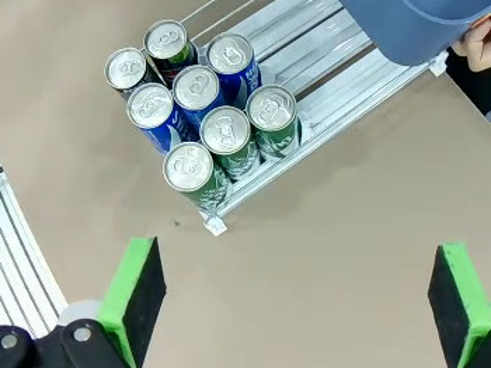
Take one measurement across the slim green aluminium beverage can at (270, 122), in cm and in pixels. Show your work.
Physical size ~ 4.4 cm
Edges: (255, 128), (296, 113)
Apparent size = sqrt((296 - 255)**2 + (128 - 113)**2) = 44 px
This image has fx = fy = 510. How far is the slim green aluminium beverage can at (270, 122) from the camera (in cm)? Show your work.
Distance = focal length * physical size / apparent size = 510 * 4.4 / 44 = 51.0 cm
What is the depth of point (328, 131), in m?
0.646
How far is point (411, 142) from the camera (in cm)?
64.1
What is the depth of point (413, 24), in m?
0.366
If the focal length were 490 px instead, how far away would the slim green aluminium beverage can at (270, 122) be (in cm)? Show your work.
Distance = focal length * physical size / apparent size = 490 * 4.4 / 44 = 49.0 cm
